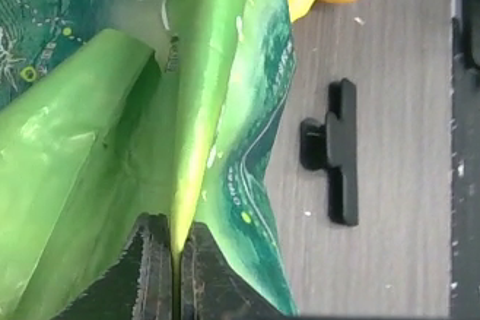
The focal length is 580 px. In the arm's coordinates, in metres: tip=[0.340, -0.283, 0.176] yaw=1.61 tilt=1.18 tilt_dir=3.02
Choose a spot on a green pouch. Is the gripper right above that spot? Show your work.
Green pouch: at (111, 91)
Where the gripper would land: (61, 274)
Offset right in the picture ≈ -0.014 m (measured in the arm's xy plane; from this camera angle, the point appears right of the landing spot)
Offset up in the picture ≈ 0.042 m
Picture right, in the arm's axes = (cos(yaw), sin(yaw)) = (cos(1.61), sin(1.61)) = (-0.039, 0.999)
Picture up, in the arm's axes = (-sin(yaw), cos(yaw)) = (-0.999, -0.039)
Move = offset right · picture right + offset up · picture up = -0.014 · (-0.039, 0.999) + 0.042 · (-0.999, -0.039) = (-0.041, -0.016) m
New position = tip + move = (0.340, -0.283) + (-0.041, -0.016) = (0.299, -0.299) m
Length of the move = √((-0.041)² + (-0.016)²) = 0.044 m
Lined up (within 0.02 m)? 0.044 ≥ 0.02, so no
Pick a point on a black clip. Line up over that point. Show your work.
Black clip: at (327, 143)
Where the gripper would land: (61, 274)
Offset right in the picture ≈ 0.160 m
Offset up in the picture ≈ 0.085 m
Picture right, in the arm's axes = (cos(yaw), sin(yaw)) = (cos(1.61), sin(1.61)) = (-0.039, 0.999)
Picture up, in the arm's axes = (-sin(yaw), cos(yaw)) = (-0.999, -0.039)
Move = offset right · picture right + offset up · picture up = 0.160 · (-0.039, 0.999) + 0.085 · (-0.999, -0.039) = (-0.091, 0.157) m
New position = tip + move = (0.340, -0.283) + (-0.091, 0.157) = (0.249, -0.126) m
Length of the move = √((-0.091)² + 0.157²) = 0.181 m
Lined up before the move (within 0.02 m)? 0.181 ≥ 0.02, so no
